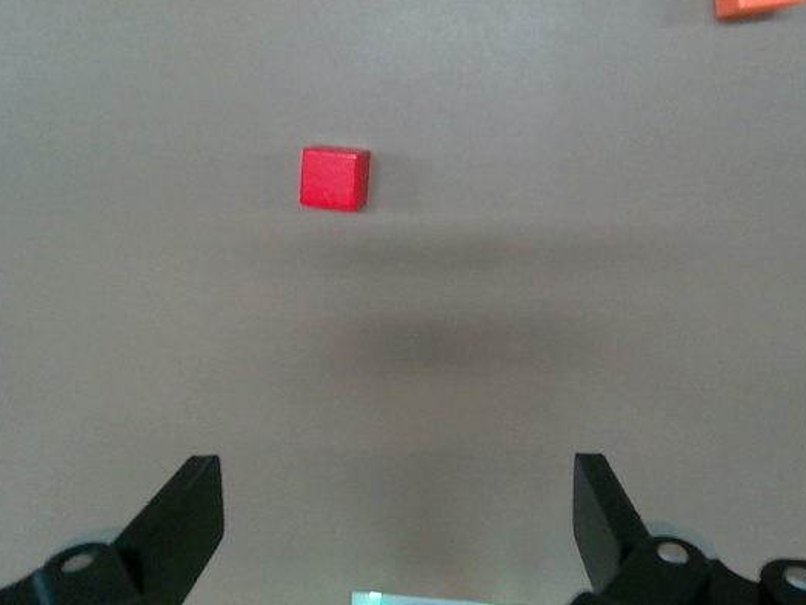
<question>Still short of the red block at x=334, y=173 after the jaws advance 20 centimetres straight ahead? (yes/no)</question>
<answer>yes</answer>
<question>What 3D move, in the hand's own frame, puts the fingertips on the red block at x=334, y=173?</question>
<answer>left by 0.074 metres, up by 0.090 metres, forward by 0.333 metres</answer>
